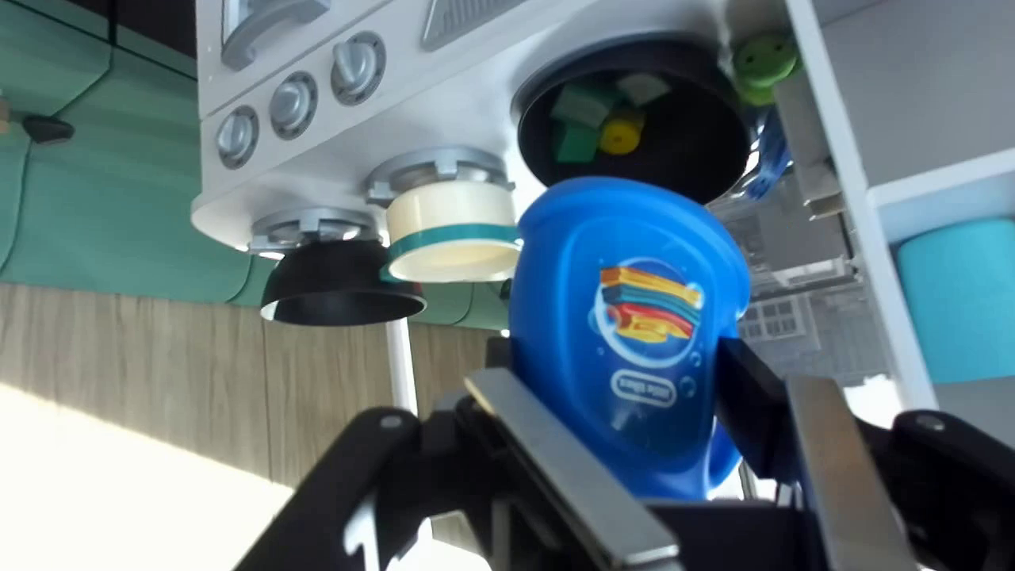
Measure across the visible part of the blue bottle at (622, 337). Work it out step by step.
Real size ≈ 5.3 cm
Endpoints: (511, 330), (716, 343)
Size in pixels = √((716 - 511)² + (343 - 330)²) = 205 px
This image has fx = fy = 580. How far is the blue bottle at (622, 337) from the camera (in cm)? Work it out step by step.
Distance = focal length · real size / size in pixels = 580 · 5.3 / 205 = 15.0 cm
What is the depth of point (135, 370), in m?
2.12
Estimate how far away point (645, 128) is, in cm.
47.3
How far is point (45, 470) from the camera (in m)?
1.82
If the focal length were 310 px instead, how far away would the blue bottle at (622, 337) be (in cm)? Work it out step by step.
Distance = focal length · real size / size in pixels = 310 · 5.3 / 205 = 8.0 cm
